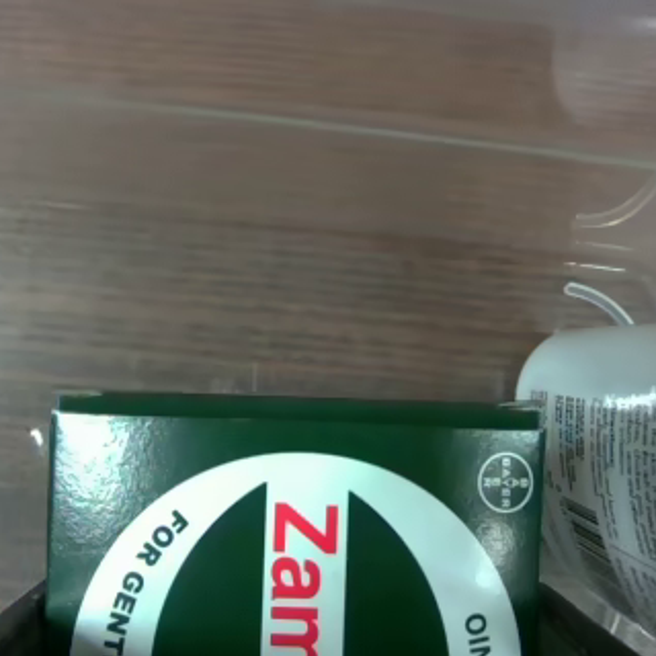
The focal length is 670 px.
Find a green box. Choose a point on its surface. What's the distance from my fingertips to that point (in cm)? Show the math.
Where the fingertips would meet: at (305, 611), depth ≈ 9.5 cm
Green box: at (298, 536), depth ≈ 7.8 cm
Ahead = object depth − fingertip depth = 7.8 − 9.5 = -1.7 cm
Right of the fingertips ≈ -0.1 cm
Down from the fingertips ≈ -1.5 cm
Total distance = √(ahead² + right² + down²) = √((-1.7)² + (-0.1)² + (-1.5)²) = 2.3 cm
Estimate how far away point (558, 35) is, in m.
0.160
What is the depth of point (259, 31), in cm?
15.9
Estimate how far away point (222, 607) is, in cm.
7.8
